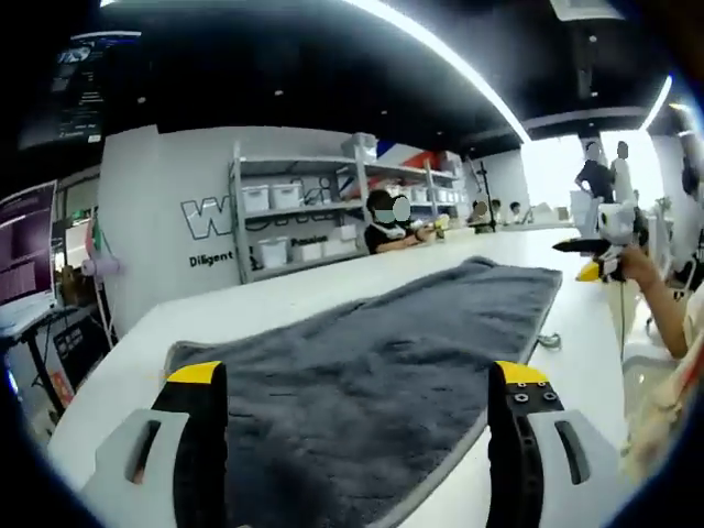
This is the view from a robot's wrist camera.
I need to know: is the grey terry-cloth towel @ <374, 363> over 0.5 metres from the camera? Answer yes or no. no
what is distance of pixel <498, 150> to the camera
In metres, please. roughly 4.85 metres
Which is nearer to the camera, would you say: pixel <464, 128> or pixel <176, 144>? pixel <176, 144>
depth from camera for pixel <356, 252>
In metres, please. roughly 2.70 metres
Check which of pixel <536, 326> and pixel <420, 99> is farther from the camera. pixel <420, 99>
